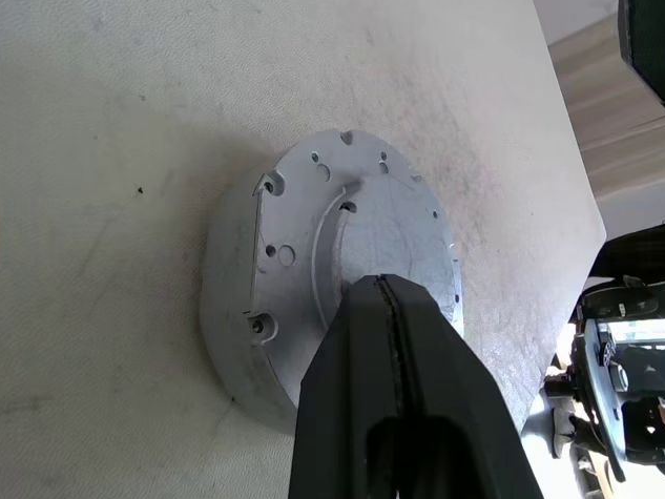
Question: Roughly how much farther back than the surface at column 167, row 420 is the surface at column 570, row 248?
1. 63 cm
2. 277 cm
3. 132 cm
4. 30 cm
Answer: 4. 30 cm

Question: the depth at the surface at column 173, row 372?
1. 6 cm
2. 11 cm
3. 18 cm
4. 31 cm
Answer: 2. 11 cm

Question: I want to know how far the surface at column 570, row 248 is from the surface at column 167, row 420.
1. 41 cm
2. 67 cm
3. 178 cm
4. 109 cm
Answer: 1. 41 cm

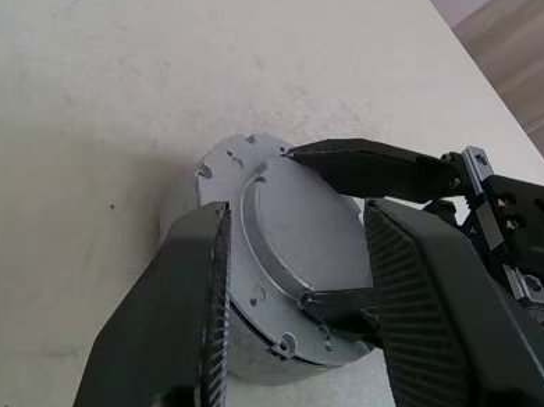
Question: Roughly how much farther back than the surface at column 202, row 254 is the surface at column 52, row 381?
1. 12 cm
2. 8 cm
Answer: 2. 8 cm

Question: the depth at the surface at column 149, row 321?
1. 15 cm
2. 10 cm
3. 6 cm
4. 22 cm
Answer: 3. 6 cm

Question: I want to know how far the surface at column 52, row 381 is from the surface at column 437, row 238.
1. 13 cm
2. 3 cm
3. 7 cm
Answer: 1. 13 cm

